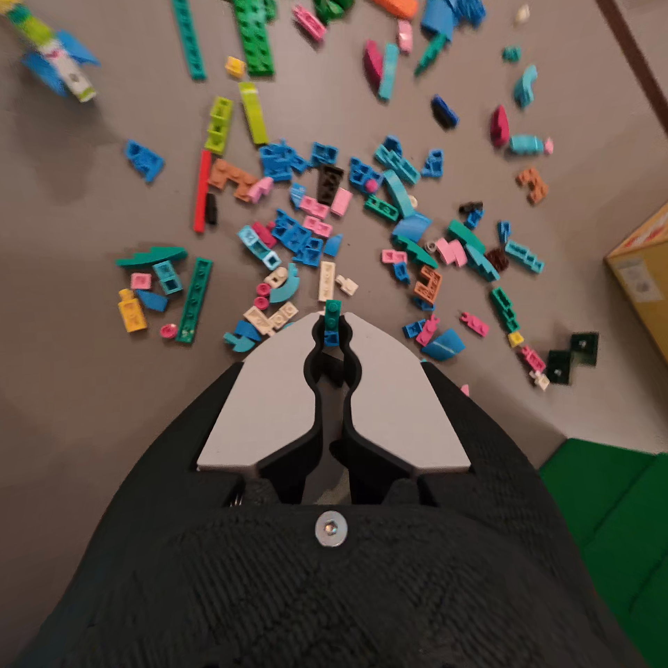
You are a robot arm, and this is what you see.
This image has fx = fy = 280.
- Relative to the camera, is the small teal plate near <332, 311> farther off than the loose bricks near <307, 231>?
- no
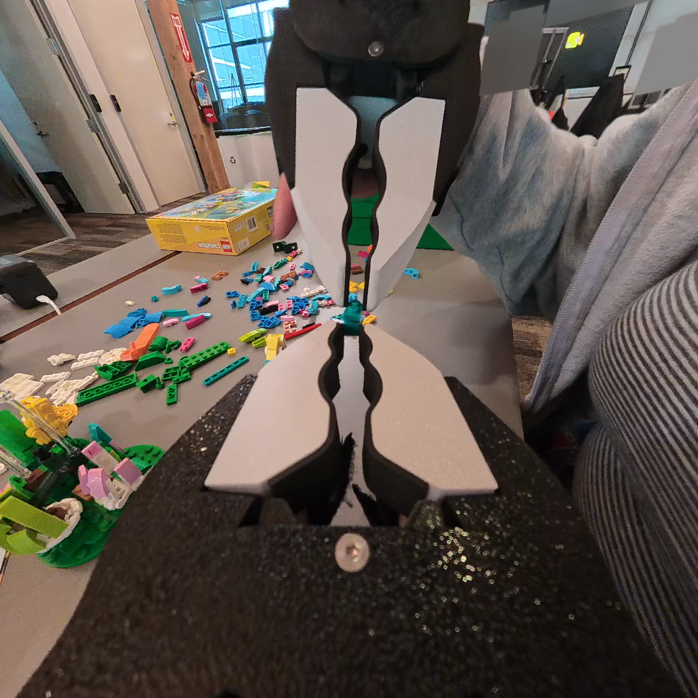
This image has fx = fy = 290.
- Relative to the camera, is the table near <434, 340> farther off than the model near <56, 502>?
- yes
